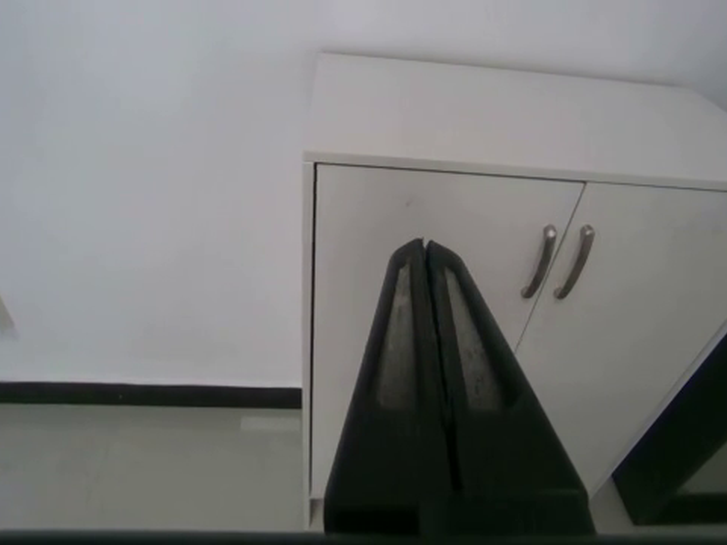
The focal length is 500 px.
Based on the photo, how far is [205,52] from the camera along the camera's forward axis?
51.4cm

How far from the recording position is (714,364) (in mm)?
614

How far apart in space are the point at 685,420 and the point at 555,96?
19.52 inches

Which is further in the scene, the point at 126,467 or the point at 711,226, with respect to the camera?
the point at 126,467

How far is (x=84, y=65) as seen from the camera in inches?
20.48

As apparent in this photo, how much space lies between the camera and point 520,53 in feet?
1.717

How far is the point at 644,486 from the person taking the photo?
736 mm

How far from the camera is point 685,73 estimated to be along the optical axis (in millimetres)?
540

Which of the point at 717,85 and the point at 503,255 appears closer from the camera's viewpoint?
the point at 503,255

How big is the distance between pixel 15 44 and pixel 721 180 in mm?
654

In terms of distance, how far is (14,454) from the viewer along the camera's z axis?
0.802 metres

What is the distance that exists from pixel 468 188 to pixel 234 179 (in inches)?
13.49

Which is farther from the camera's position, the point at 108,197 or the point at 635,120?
the point at 108,197

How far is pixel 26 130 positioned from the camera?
0.561 meters

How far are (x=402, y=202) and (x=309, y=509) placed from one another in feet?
1.729

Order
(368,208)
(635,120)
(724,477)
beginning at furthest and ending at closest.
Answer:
(724,477)
(635,120)
(368,208)

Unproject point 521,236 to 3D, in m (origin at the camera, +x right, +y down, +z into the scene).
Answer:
(0.125, -0.028, 0.385)

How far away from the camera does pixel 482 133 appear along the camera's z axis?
0.383m

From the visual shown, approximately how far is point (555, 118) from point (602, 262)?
13.2 centimetres

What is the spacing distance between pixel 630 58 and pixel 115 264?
0.682 meters

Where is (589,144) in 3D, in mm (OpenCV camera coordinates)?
(181, -102, 388)

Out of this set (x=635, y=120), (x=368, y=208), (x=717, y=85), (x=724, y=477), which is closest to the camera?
(x=368, y=208)

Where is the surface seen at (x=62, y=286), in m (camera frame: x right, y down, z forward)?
(-0.418, 0.020, 0.702)
